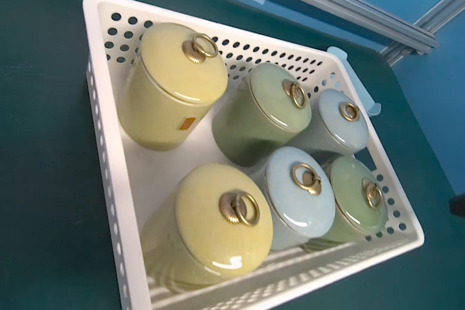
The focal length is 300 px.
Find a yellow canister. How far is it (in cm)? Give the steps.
Position in the image: (177, 79)
Endpoints: (151, 149), (196, 32)
Size in pixels = √((196 - 151)² + (149 - 32)²) = 125 px
True size ≈ 10.7 cm
Depth = focal length × true size / size in pixels = 300 × 10.7 / 125 = 25.7 cm
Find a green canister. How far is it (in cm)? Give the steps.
Position in the image: (264, 115)
Endpoints: (218, 146), (298, 83)
Size in pixels = √((298 - 218)² + (146 - 83)²) = 102 px
True size ≈ 10.3 cm
Depth = focal length × true size / size in pixels = 300 × 10.3 / 102 = 30.3 cm
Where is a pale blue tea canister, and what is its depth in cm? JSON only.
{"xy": [291, 178], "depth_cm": 24.8}
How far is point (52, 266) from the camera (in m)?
0.220
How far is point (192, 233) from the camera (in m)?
0.189
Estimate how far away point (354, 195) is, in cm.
28.4
